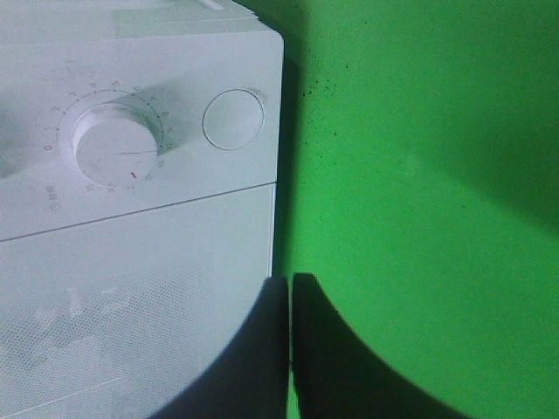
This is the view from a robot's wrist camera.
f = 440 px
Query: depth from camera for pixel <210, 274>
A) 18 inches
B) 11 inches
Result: B) 11 inches
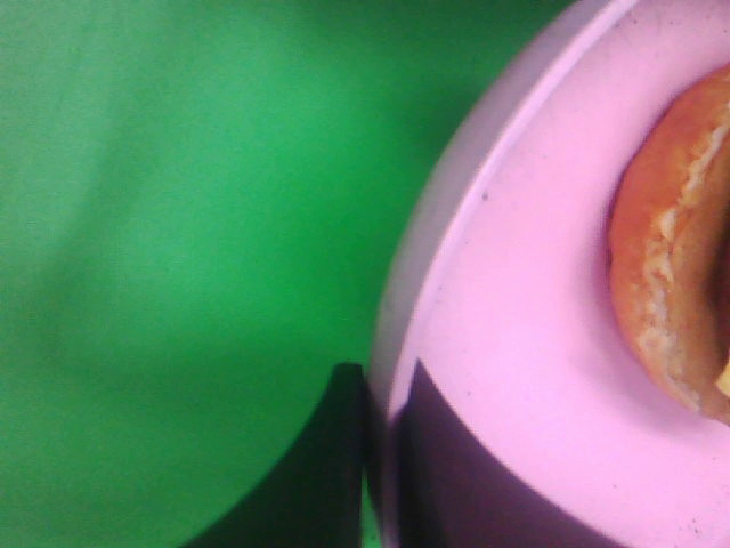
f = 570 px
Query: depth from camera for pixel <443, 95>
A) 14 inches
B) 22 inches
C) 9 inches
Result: C) 9 inches
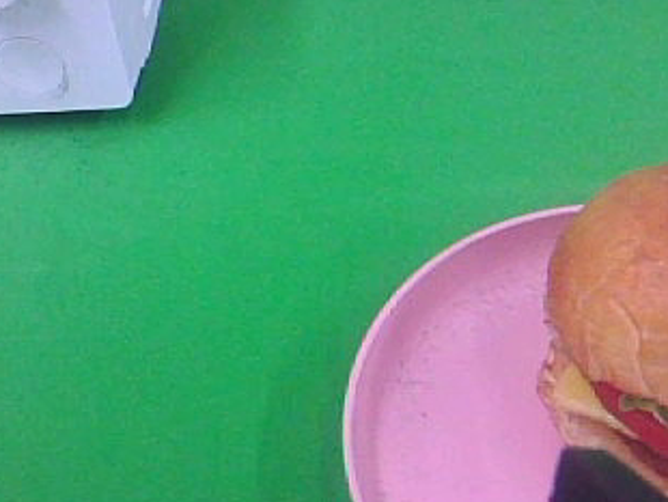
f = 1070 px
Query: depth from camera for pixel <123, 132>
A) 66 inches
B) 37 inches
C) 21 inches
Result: C) 21 inches
